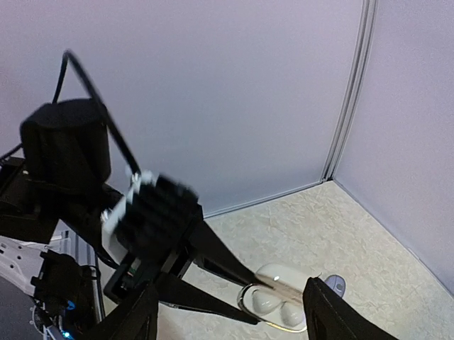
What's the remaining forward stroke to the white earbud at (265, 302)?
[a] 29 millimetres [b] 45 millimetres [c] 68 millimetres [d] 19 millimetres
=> [a] 29 millimetres
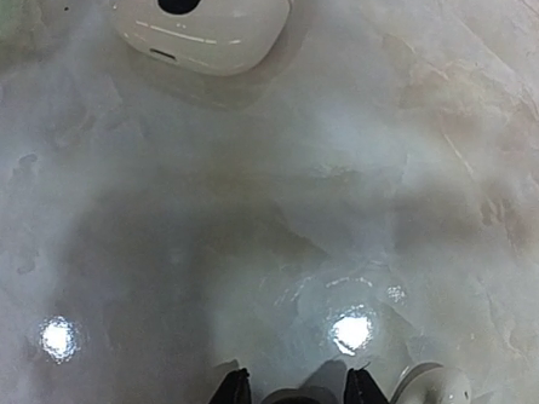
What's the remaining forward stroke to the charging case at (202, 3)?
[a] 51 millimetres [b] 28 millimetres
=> [a] 51 millimetres
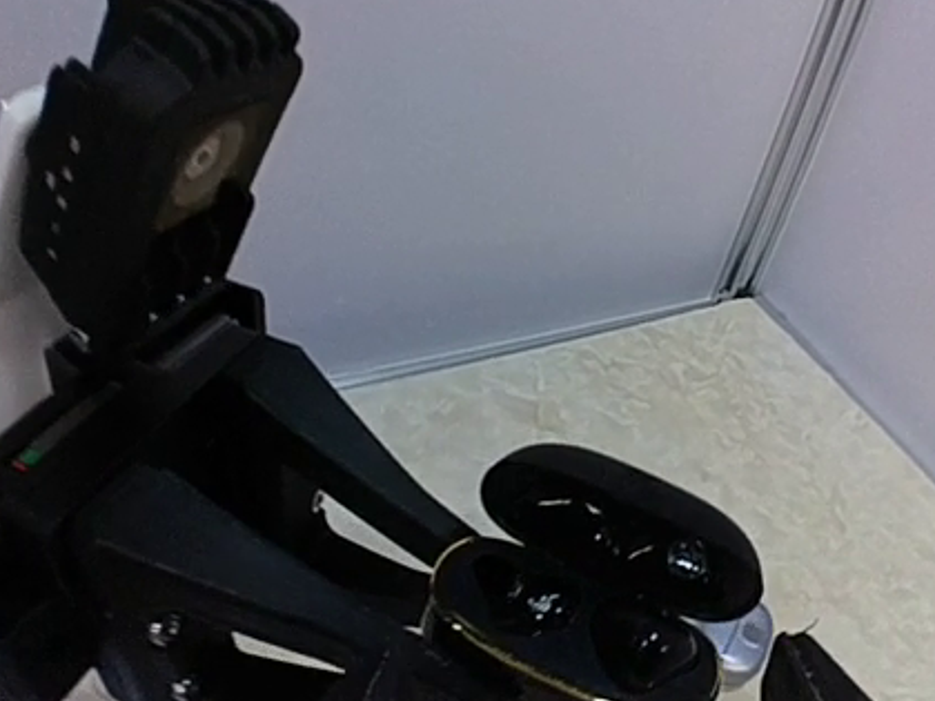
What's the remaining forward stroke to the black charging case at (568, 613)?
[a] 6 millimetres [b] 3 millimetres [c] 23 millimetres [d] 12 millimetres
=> [c] 23 millimetres
